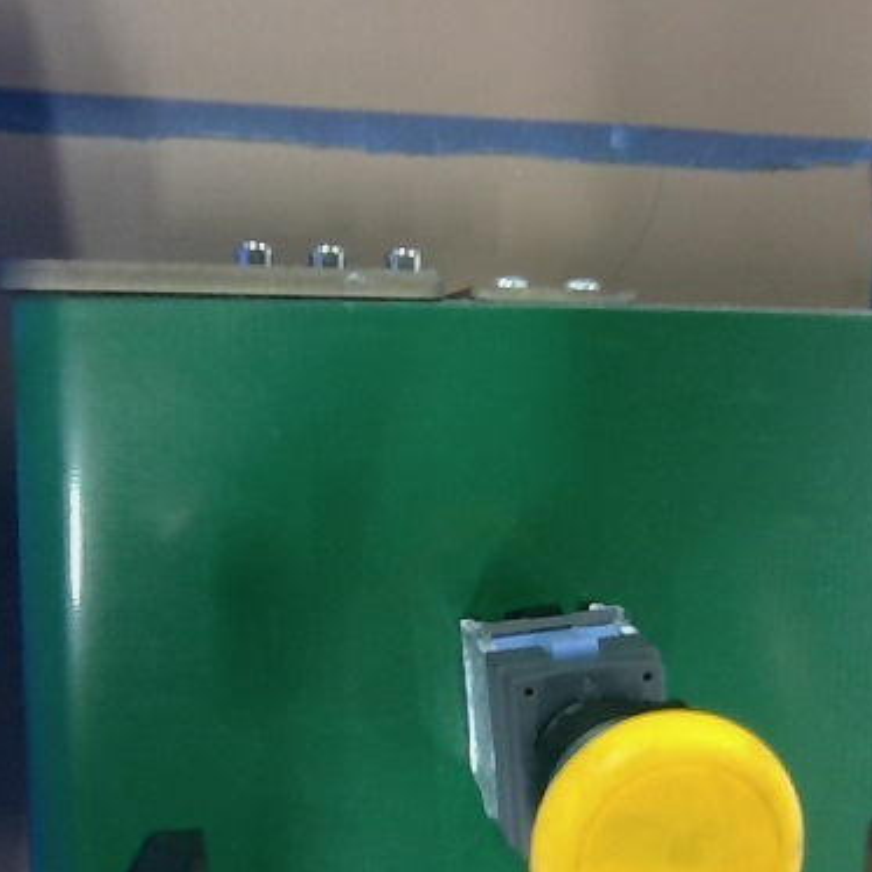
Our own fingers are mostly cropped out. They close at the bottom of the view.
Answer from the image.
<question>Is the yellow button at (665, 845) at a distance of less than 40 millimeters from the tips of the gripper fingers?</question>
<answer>yes</answer>
